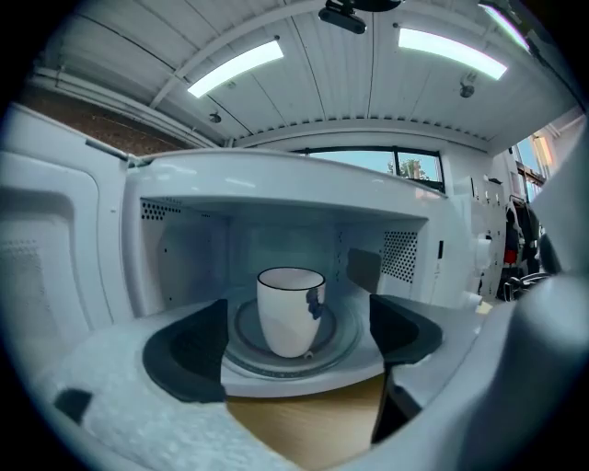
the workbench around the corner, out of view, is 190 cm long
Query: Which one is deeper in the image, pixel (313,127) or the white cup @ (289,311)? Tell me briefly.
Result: It would be pixel (313,127).
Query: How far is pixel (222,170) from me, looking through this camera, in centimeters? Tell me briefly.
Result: 8.8 centimetres or so.
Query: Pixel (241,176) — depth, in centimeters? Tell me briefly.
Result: The depth is 9.1 centimetres.
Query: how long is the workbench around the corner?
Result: 190 cm
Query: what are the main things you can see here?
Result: open microwave, cup, glass turntable, ceiling lights, window
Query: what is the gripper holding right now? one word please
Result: nothing
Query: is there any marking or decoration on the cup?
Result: yes, it has a dark blue design on its side and a dark line around the rim.
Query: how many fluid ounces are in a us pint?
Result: there are 16 us fluid ounces in a us pint.
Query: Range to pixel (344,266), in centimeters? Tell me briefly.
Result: Somewhere near 30.3 centimetres.
